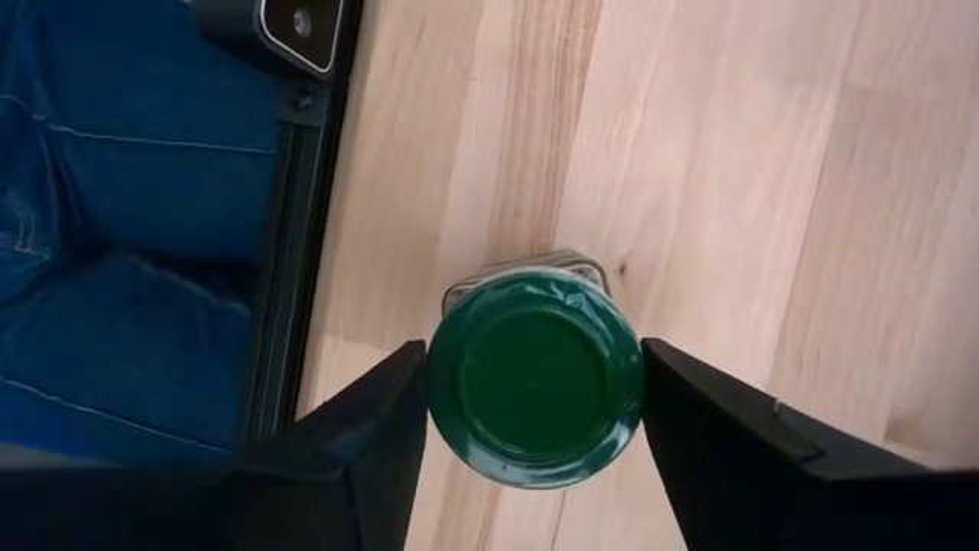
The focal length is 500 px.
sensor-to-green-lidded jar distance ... 3.7 inches
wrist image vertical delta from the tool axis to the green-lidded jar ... up 0.3 inches
